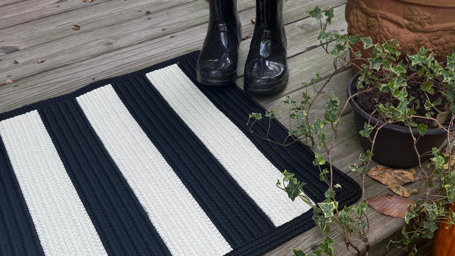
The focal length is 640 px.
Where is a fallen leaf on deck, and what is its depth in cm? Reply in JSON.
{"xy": [392, 175], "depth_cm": 142.4}
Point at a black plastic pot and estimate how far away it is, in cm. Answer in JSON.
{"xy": [394, 137], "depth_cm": 136.5}
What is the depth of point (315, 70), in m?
1.727
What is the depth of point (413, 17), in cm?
136.0
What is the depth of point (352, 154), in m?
1.494
